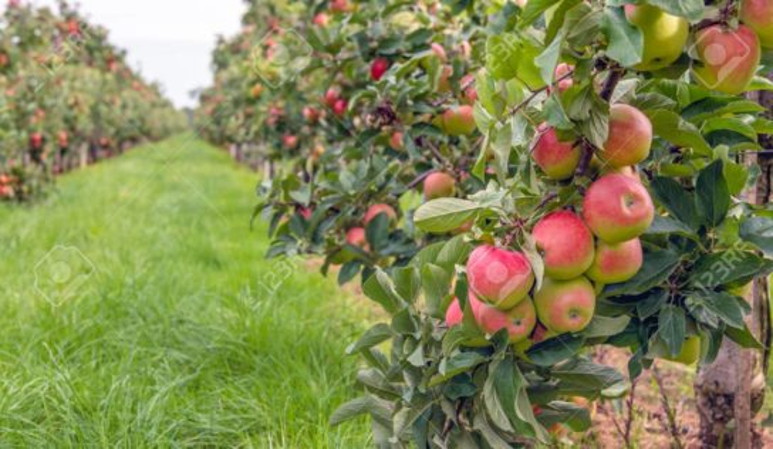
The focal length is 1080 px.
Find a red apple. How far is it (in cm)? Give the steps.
Pixel: (617, 208)
Opposite edges: (583, 201), (652, 218)
Size in the image = √((652 − 583)² + (218 − 201)²) = 71 px
Physical size ≈ 7.2 cm
Depth = focal length × physical size / size in the image = 1080 × 7.2 / 71 = 109.5 cm
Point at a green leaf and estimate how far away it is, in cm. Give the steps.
Pixel: (726, 269)
Opposite edges: (691, 276), (765, 262)
Size in the image = √((765 − 691)² + (276 − 262)²) = 75 px
Physical size ≈ 8.3 cm
Depth = focal length × physical size / size in the image = 1080 × 8.3 / 75 = 119.5 cm
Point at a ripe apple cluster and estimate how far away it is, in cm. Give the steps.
Pixel: (567, 240)
Opposite edges: (493, 331), (650, 124)
Size in the image = √((650 − 493)² + (331 − 124)²) = 260 px
Physical size ≈ 27.0 cm
Depth = focal length × physical size / size in the image = 1080 × 27.0 / 260 = 112.2 cm
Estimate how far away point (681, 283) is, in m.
1.234
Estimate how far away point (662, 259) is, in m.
1.203
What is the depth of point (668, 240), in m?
1.253
